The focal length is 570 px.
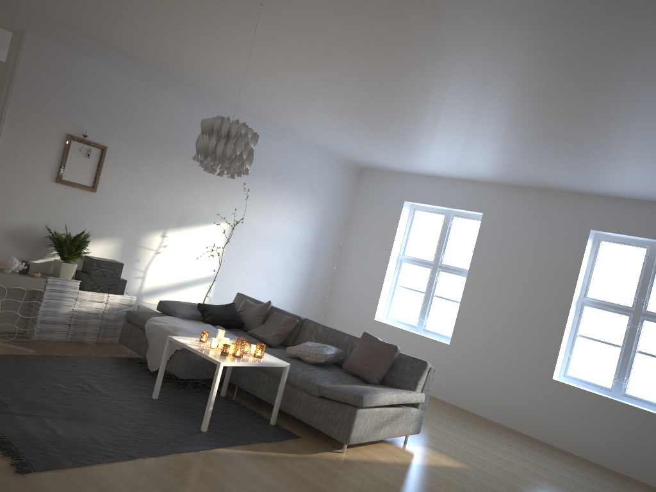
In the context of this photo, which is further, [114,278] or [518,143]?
[114,278]

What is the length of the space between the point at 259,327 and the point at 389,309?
2.76 m

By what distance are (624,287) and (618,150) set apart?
2298mm

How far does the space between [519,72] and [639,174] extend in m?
2.27

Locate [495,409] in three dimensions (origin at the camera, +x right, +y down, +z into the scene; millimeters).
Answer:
(1964, 1807, 6661)

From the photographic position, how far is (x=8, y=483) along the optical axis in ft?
8.82

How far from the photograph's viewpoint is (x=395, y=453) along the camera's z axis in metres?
4.59

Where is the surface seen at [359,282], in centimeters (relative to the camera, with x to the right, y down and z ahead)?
(45, 39, 822)

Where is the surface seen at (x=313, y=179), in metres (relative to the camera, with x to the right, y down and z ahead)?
(-0.20, -1.05, 7.85)

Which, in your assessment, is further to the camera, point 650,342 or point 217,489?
point 650,342

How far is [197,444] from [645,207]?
508 cm

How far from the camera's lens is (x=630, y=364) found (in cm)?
605

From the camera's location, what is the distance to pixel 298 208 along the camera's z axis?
7.74 metres

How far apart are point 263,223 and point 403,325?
7.84 ft

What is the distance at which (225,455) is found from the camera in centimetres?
368

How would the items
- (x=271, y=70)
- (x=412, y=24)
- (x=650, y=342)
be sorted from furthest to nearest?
(x=650, y=342) → (x=271, y=70) → (x=412, y=24)

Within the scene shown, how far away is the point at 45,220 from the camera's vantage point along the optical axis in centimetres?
531

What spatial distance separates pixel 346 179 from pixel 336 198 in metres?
0.34

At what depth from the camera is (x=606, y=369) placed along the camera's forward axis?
621 centimetres

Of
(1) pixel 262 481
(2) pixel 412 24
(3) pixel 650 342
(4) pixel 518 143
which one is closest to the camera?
(2) pixel 412 24

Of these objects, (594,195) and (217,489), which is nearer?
(217,489)

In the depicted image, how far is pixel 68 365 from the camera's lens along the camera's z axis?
469 cm

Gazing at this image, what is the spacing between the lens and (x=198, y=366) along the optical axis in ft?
16.1
